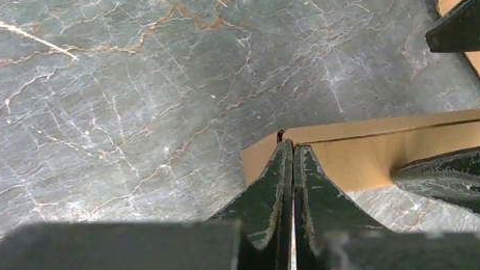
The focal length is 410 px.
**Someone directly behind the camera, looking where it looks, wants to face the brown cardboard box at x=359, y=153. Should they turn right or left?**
Right.

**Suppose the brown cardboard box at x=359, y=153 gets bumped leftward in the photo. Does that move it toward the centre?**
Yes.

